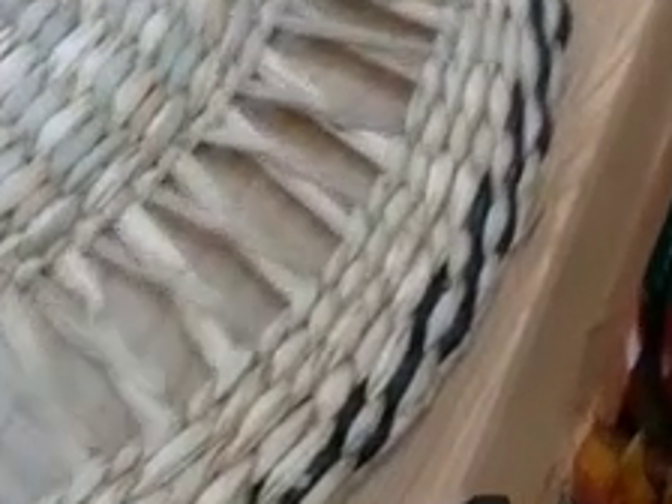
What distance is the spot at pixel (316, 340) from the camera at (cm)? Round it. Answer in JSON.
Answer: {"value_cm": 19}
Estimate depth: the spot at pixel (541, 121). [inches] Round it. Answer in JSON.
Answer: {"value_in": 9}
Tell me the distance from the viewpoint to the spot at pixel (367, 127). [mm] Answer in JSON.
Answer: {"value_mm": 206}
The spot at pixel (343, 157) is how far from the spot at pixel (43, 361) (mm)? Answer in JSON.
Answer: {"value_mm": 68}
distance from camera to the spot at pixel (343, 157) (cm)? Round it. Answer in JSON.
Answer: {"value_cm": 20}
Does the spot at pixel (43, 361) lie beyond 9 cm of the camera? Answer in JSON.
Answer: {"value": true}
